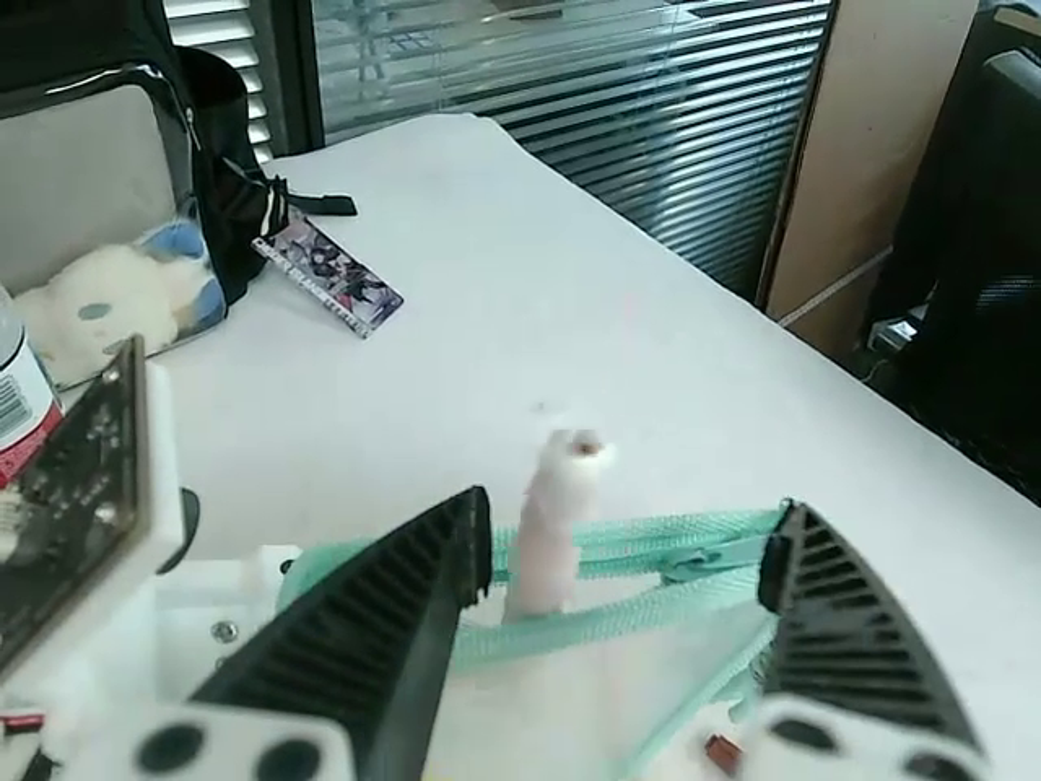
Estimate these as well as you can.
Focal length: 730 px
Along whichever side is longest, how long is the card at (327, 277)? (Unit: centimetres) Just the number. 9.6
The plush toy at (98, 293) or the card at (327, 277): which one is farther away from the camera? card
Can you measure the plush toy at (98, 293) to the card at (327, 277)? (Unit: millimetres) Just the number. 147
